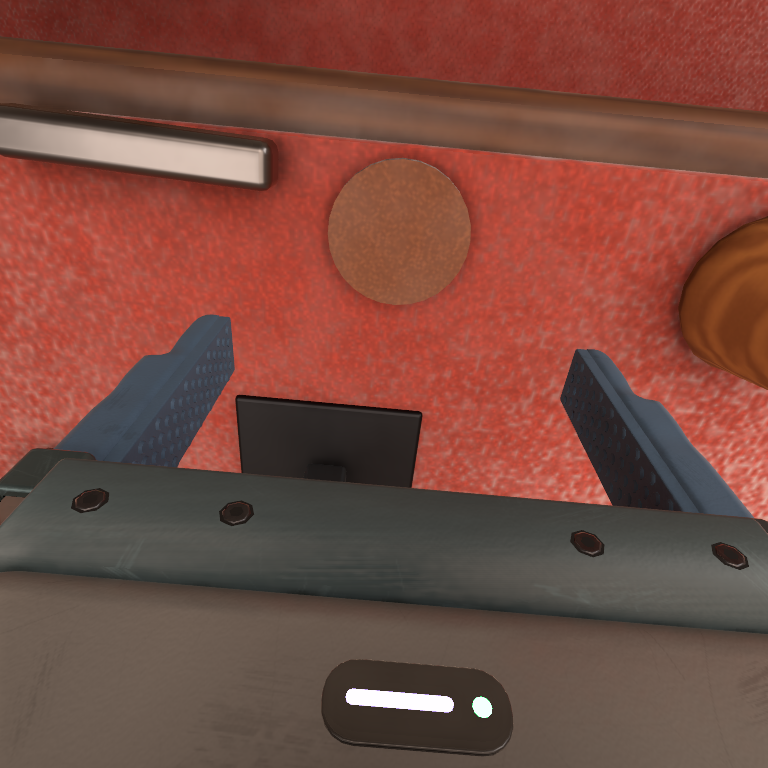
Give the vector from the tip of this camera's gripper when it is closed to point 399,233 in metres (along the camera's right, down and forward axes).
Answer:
(0.003, -0.075, 0.111)

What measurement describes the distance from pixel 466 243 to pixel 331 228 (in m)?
0.076

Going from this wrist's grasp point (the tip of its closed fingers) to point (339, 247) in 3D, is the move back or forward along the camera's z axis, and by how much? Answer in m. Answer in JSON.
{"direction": "forward", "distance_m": 0.116}

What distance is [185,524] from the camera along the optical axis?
2.67 inches

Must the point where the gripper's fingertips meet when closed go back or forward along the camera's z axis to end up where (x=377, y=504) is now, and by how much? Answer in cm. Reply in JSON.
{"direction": "back", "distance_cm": 8.9}

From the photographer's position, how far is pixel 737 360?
259mm

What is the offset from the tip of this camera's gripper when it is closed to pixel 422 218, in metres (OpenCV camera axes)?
(0.015, -0.082, 0.106)

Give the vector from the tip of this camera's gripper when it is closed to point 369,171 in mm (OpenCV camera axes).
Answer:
(-13, -103, 95)

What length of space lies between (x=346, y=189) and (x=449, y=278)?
0.247ft

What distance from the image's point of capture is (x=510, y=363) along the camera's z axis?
12.59 inches

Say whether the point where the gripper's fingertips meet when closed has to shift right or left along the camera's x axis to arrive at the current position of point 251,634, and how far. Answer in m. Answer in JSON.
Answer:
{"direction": "left", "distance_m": 0.020}

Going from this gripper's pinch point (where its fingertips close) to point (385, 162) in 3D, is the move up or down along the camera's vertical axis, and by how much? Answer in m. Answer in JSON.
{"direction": "up", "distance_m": 0.106}

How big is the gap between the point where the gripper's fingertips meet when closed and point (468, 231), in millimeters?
139

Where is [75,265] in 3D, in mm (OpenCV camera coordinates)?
(-186, -71, 297)

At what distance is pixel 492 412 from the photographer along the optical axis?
1.115ft

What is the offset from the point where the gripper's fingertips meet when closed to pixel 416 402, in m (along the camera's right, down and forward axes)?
(0.017, 0.021, 0.174)

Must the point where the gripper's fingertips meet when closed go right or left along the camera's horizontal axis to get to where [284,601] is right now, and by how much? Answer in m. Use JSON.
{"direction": "left", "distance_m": 0.017}

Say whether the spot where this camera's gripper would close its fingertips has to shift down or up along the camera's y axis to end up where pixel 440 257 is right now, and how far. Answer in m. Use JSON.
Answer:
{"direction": "up", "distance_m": 0.063}

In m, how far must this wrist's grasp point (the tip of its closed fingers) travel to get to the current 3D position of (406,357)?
0.157

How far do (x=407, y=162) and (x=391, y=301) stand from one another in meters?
0.077
